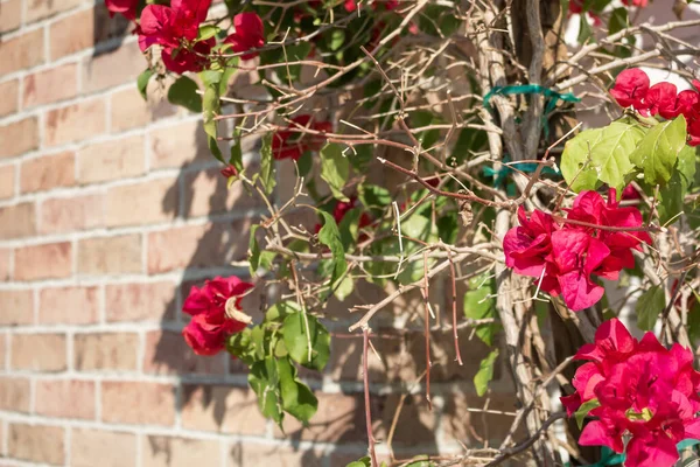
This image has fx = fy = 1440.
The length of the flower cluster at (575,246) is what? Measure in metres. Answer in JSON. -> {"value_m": 0.109}
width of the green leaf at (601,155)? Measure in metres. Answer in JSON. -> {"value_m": 0.055}
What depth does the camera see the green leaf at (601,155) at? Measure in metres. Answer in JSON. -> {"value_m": 1.151}
